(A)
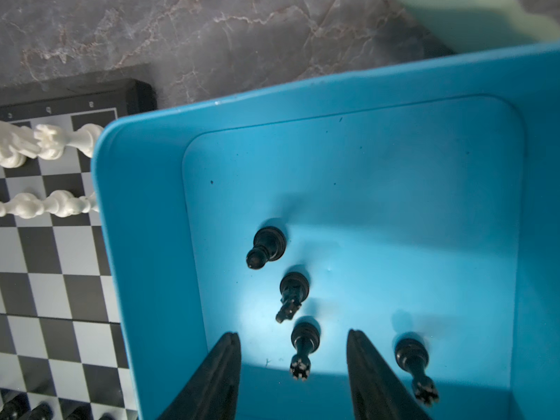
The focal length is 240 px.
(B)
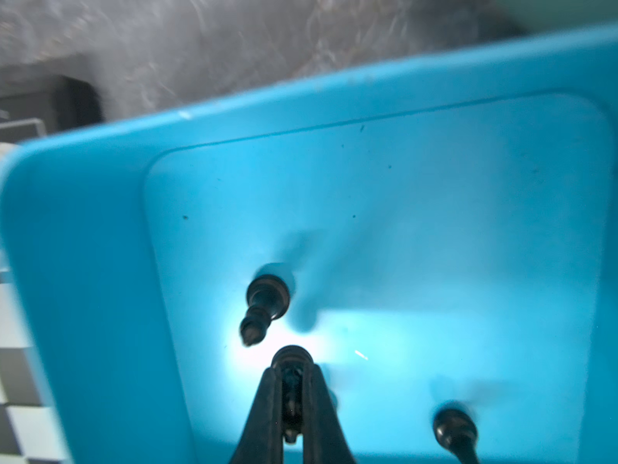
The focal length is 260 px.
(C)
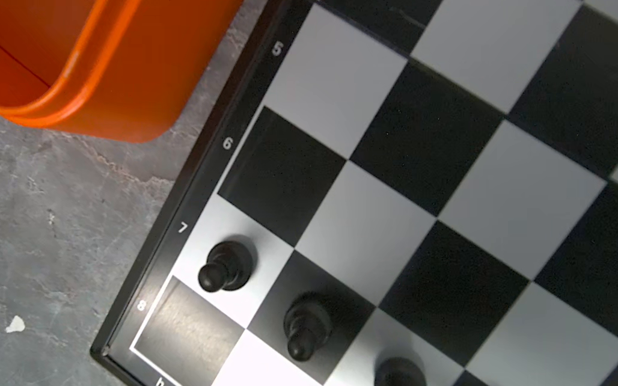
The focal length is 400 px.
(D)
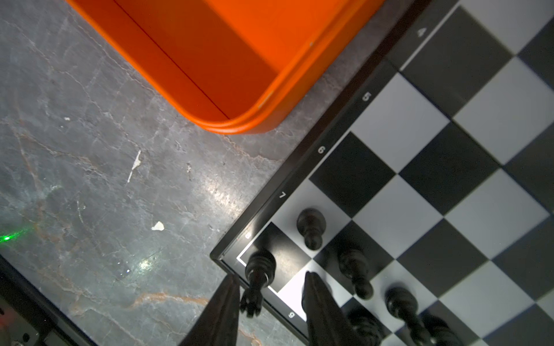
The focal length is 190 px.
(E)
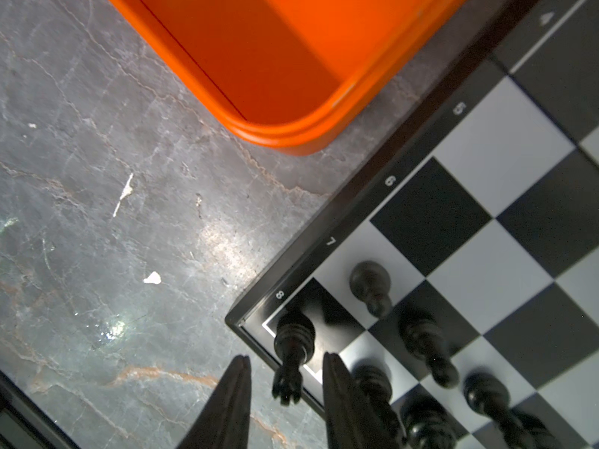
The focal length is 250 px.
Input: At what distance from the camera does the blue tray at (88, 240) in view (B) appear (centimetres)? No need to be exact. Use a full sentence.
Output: Measured from the camera, the blue tray at (88, 240) in view (B) is 8 centimetres away.
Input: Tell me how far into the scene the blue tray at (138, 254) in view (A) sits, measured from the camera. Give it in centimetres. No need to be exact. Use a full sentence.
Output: From the lens, the blue tray at (138, 254) in view (A) is about 11 centimetres away.
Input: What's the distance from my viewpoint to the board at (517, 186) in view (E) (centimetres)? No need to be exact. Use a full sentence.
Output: The distance from the camera to the board at (517, 186) in view (E) is 9 centimetres.
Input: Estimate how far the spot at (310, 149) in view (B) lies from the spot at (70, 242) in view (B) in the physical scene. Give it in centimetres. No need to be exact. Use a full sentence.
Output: The segment joining the spot at (70, 242) in view (B) and the spot at (310, 149) in view (B) has a length of 9 centimetres.
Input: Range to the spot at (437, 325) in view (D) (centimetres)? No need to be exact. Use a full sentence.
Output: The spot at (437, 325) in view (D) is at a depth of 11 centimetres.
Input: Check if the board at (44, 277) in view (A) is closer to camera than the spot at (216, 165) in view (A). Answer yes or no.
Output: no
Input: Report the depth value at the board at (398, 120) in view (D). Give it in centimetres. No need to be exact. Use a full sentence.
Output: The distance from the camera to the board at (398, 120) in view (D) is 9 centimetres.
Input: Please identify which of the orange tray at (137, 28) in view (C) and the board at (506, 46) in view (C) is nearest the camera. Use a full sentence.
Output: Of the orange tray at (137, 28) in view (C) and the board at (506, 46) in view (C), the lower depth value goes to the orange tray.
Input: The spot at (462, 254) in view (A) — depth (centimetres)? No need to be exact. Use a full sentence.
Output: Seen from the camera, the spot at (462, 254) in view (A) lies at a depth of 12 centimetres.
